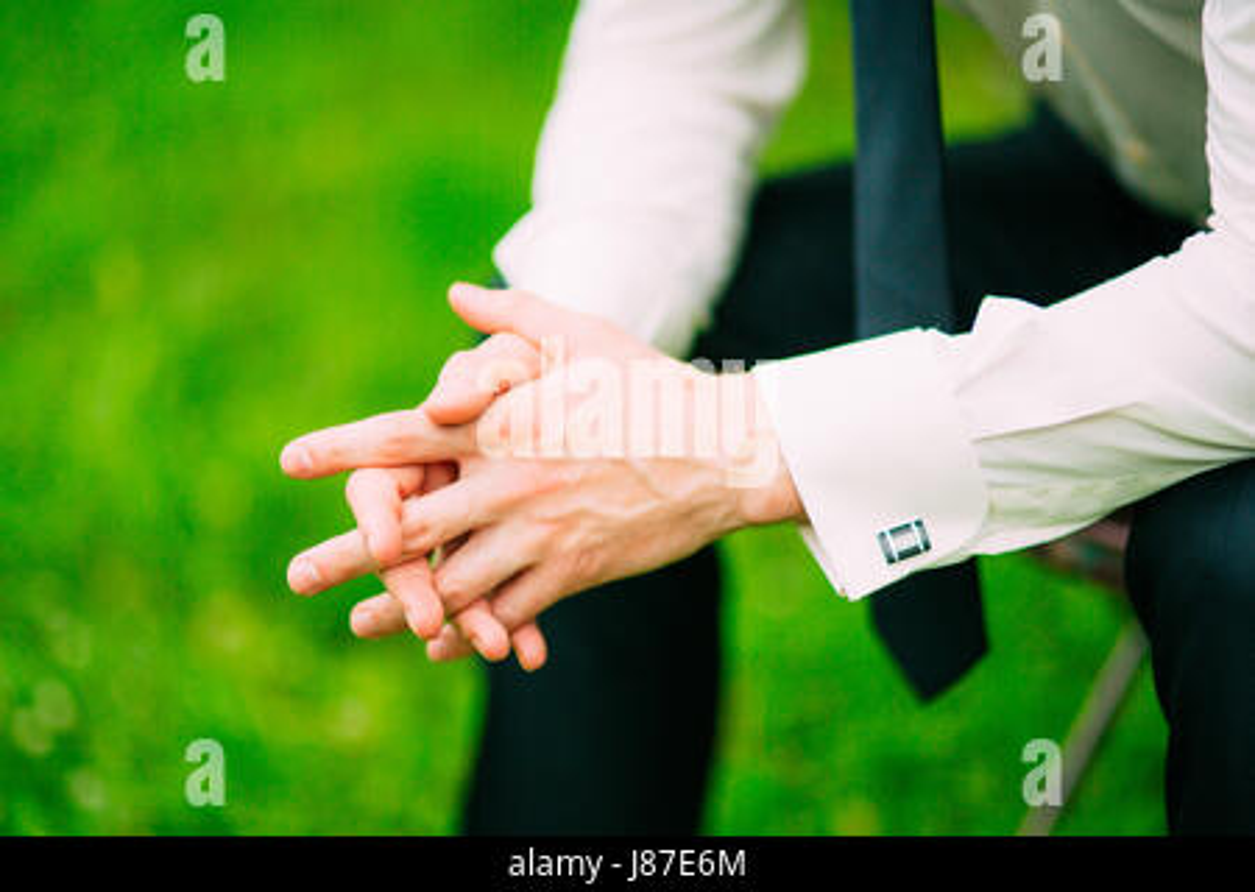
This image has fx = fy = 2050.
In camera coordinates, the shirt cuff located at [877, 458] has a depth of 823 millimetres.
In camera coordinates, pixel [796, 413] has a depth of 824 millimetres.
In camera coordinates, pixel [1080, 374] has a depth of 804 millimetres.
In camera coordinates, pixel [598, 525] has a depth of 850 millimetres.
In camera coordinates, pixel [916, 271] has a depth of 879 millimetres.
